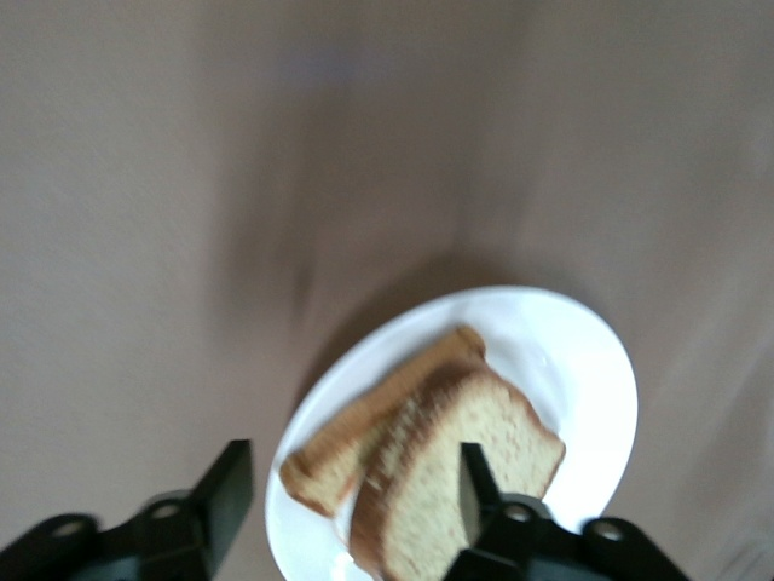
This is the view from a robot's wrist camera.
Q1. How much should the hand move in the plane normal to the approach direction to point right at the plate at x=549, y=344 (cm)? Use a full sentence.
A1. The sideways and vertical offset from the gripper's axis to the plate at x=549, y=344 is 10.0 cm to the right and 2.0 cm up.

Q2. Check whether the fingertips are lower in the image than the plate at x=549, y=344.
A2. Yes.

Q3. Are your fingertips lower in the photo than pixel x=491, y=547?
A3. No.

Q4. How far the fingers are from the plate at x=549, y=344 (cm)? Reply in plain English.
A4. Straight-line range from the fingertips to the plate at x=549, y=344: 14.0 cm.

